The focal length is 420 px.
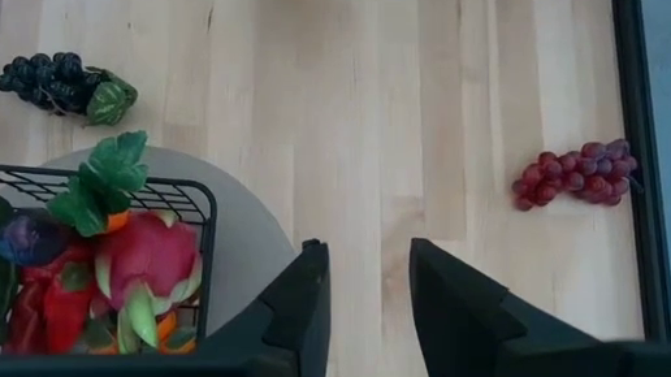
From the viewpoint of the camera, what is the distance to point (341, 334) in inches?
17.00

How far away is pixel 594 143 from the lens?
1.485ft

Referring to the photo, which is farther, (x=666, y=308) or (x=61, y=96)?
(x=666, y=308)

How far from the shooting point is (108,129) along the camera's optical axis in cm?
43.8

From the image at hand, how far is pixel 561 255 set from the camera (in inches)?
18.44

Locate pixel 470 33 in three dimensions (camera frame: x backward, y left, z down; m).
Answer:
(-0.498, -0.157, -0.182)

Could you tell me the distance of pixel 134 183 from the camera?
28.8 cm

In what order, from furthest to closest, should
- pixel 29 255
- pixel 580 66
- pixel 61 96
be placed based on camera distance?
pixel 580 66 → pixel 61 96 → pixel 29 255

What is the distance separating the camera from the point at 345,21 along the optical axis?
1.588ft

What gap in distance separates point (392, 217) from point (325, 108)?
140 mm

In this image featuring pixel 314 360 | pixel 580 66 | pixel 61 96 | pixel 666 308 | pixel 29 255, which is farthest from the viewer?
pixel 580 66

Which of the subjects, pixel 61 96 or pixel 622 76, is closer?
pixel 61 96

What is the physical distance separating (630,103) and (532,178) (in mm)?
169

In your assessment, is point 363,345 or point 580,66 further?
point 580,66

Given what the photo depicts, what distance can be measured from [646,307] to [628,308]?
0.02 m

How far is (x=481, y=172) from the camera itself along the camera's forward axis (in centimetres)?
47.4

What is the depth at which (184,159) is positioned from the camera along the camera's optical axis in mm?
443

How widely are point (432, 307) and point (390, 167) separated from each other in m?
0.39

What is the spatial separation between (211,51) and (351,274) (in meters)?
0.29

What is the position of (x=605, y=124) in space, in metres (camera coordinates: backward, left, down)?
(-0.497, -0.313, -0.075)

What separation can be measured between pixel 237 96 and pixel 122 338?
27.4 cm

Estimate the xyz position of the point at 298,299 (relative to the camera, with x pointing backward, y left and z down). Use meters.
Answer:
(-0.072, 0.006, 0.019)

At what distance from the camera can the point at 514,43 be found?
0.50 m
